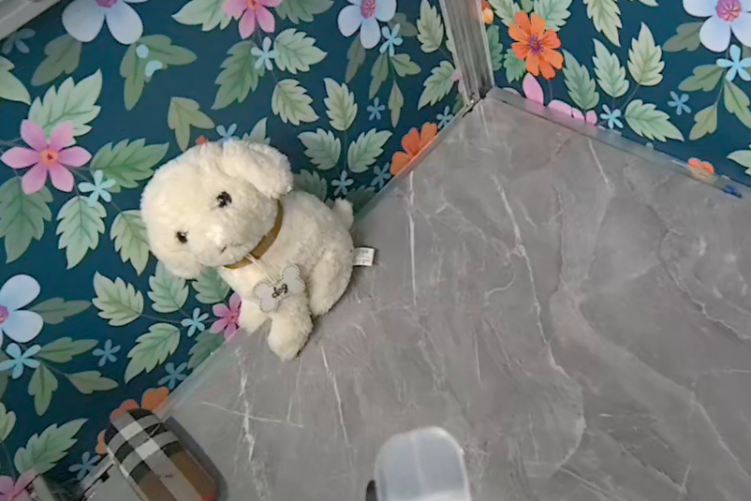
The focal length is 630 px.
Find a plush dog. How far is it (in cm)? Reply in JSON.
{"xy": [226, 216], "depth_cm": 61.0}
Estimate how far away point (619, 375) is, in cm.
61.5
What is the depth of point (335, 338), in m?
0.72
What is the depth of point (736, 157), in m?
0.70
